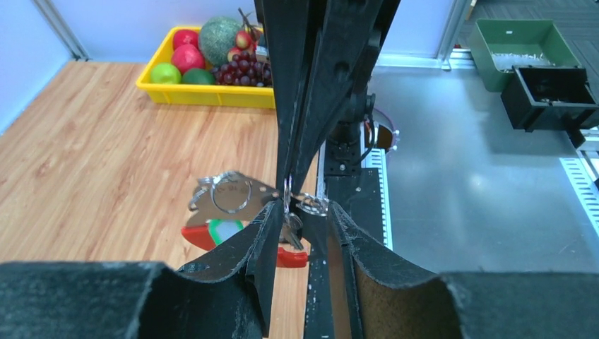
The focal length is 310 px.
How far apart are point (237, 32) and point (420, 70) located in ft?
1.486

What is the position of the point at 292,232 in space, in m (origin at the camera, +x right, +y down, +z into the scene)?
(-0.008, 0.037, 0.190)

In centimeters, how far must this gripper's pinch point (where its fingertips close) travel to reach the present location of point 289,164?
3.6

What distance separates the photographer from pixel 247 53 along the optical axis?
65.7 centimetres

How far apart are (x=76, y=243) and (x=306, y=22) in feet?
1.884

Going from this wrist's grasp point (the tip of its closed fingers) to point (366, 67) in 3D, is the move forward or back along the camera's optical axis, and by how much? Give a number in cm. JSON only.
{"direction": "forward", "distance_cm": 3.0}

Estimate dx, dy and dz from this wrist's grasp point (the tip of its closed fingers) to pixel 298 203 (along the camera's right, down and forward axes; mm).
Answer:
(-3, 1, 40)

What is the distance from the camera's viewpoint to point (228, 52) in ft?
2.270

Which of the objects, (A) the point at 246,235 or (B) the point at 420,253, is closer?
(A) the point at 246,235

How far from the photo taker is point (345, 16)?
0.128 meters

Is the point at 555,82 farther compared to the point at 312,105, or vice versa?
the point at 555,82

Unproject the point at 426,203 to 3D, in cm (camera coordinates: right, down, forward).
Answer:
(21.5, 5.4, 54.2)

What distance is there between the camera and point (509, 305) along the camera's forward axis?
1.22 inches

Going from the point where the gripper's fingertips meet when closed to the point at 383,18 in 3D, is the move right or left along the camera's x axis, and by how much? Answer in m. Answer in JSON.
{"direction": "right", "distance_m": 0.043}

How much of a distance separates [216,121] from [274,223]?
1.966 ft

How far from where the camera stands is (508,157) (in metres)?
0.596

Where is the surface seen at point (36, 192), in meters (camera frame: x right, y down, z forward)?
(-0.513, 0.038, 0.577)

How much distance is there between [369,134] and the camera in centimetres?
64.0

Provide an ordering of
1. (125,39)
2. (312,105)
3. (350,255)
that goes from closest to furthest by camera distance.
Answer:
(350,255)
(312,105)
(125,39)

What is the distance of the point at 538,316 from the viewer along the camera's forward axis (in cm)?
3.0

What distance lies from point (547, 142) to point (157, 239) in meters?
0.771

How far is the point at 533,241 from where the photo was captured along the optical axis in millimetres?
494

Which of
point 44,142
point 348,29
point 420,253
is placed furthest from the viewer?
point 44,142

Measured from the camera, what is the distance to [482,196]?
0.545 m

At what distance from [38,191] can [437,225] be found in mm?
739

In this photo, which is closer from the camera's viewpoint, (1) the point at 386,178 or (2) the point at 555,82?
(1) the point at 386,178
